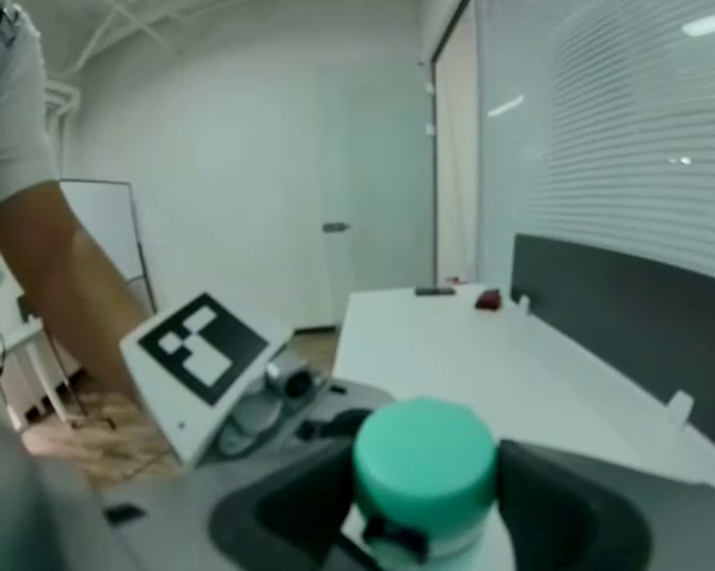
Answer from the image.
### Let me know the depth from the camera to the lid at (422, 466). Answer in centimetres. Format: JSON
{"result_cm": 6.9}

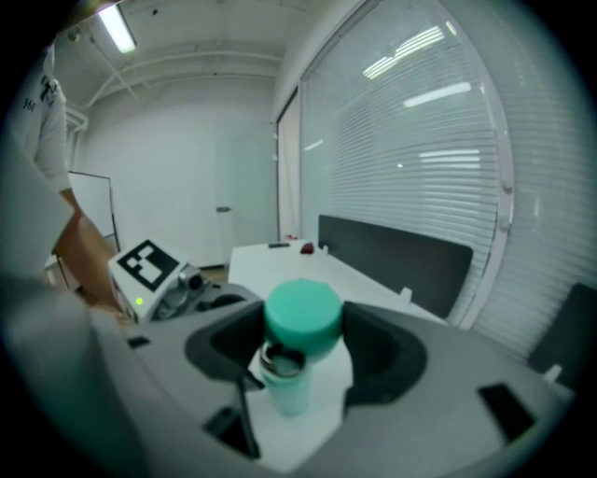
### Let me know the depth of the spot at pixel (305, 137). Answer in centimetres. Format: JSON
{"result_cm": 106.4}

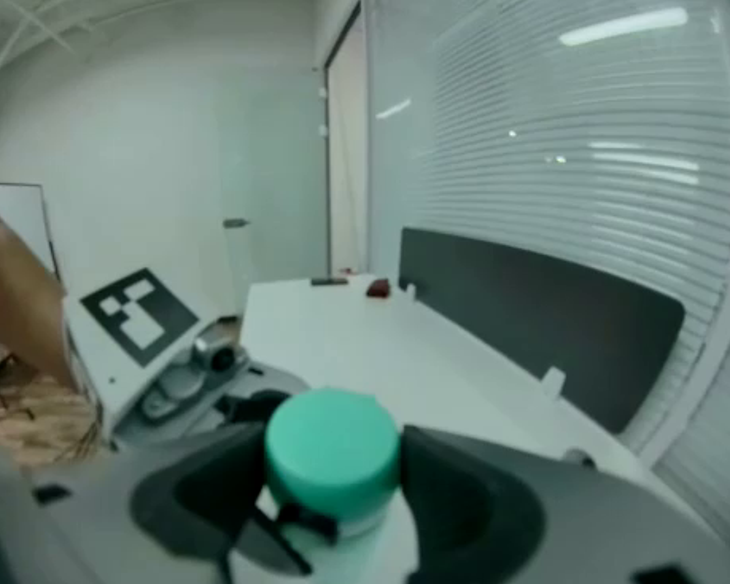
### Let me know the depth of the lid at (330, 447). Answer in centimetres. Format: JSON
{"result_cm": 7.6}

